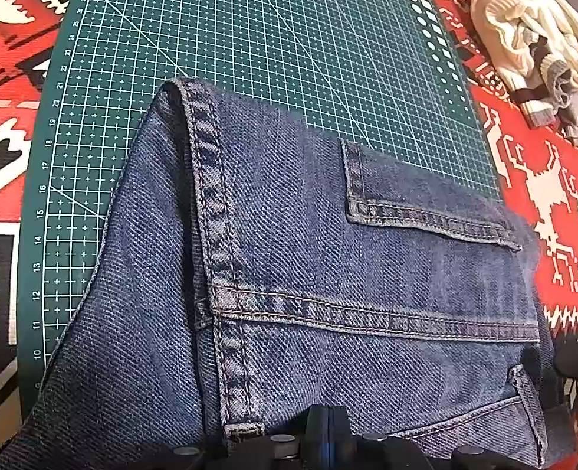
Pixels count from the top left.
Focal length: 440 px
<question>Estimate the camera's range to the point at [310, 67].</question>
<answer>24.3 cm.</answer>
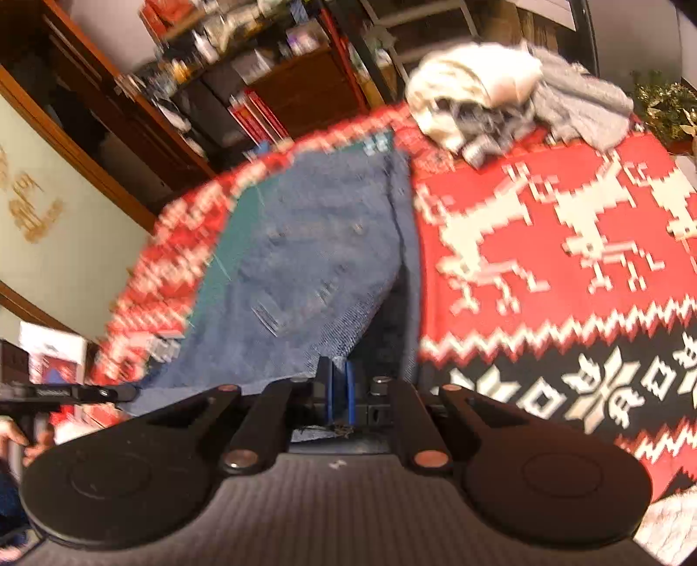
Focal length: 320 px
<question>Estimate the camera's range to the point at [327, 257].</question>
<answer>31.3 cm.</answer>
